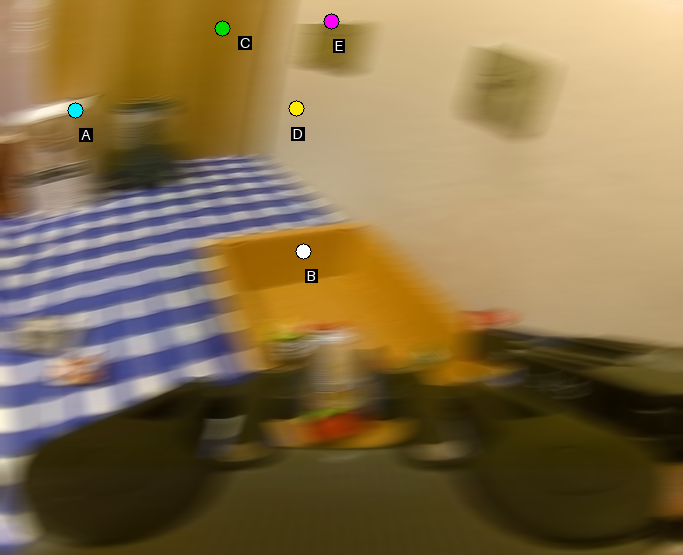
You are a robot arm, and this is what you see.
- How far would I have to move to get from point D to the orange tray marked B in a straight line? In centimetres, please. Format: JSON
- {"value_cm": 36.3}
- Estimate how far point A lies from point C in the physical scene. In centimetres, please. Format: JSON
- {"value_cm": 35.0}
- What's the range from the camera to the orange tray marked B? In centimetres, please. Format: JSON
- {"value_cm": 41.3}
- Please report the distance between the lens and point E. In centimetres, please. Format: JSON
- {"value_cm": 47.0}
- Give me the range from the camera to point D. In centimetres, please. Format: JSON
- {"value_cm": 60.8}
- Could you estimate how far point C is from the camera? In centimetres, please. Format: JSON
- {"value_cm": 52.7}
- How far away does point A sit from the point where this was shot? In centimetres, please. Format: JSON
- {"value_cm": 35.7}
